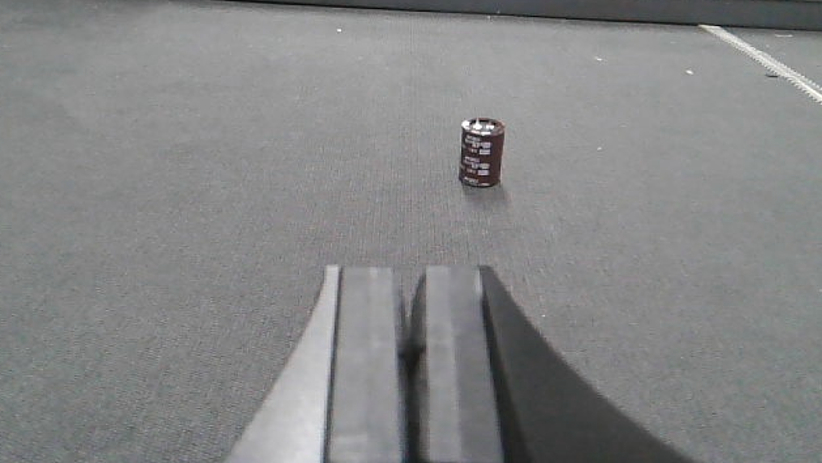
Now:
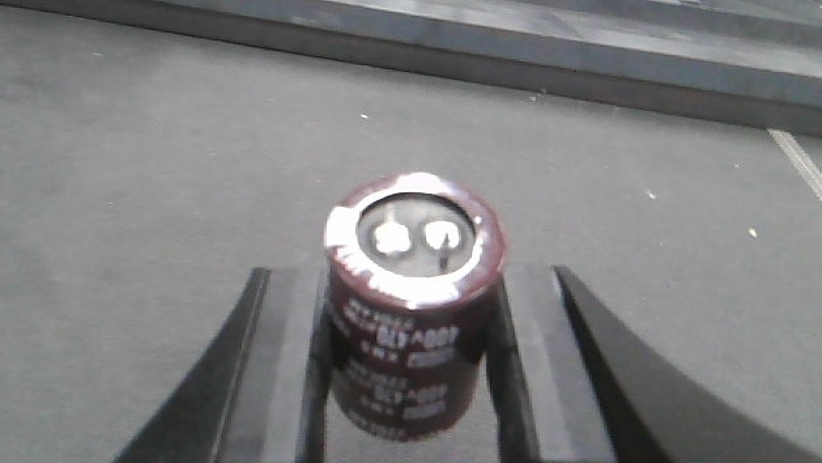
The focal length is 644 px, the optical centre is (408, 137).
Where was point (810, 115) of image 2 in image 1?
[735, 6]
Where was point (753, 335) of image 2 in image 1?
[694, 120]
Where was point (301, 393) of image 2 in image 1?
on the gripper
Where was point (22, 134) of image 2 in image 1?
[33, 48]
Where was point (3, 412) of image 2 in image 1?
[37, 178]
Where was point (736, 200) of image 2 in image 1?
[674, 58]
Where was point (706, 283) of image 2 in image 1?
[650, 97]
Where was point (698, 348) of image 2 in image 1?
[646, 127]
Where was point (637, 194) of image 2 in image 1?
[586, 59]
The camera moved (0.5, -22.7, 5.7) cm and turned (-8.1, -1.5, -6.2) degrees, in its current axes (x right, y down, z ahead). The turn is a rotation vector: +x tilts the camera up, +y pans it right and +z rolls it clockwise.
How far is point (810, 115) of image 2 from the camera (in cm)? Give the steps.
Match in image 1: (735, 6)
Lens distortion: small
With the camera's turn undone = (735, 6) rotated by (8.1, 1.5, 6.2) degrees = (787, -55)
Shift in y = -55 - 115 = -170 px
Pixels from centre = -55 - 137 = -192 px
Depth = (focal length · move down - pixels from centre · move ahead) / shift = (644 · (-22.7) - (-192) · 5.7) / (-170) = (-14618.8 - (-1094.4)) / (-170) = -13524.4 / (-170) = 79.6 cm
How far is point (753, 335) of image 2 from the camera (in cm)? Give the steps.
Match in image 1: (694, 120)
Lens distortion: small
With the camera's turn undone = (694, 120) rotated by (8.1, 1.5, 6.2) degrees = (723, 60)
Shift in y = 60 - 335 = -275 px
Pixels from centre = 60 - 137 = -77 px
Depth = (focal length · move down - pixels from centre · move ahead) / shift = (644 · (-22.7) - (-77) · 5.7) / (-275) = (-14618.8 - (-438.9)) / (-275) = -14179.9 / (-275) = 51.6 cm
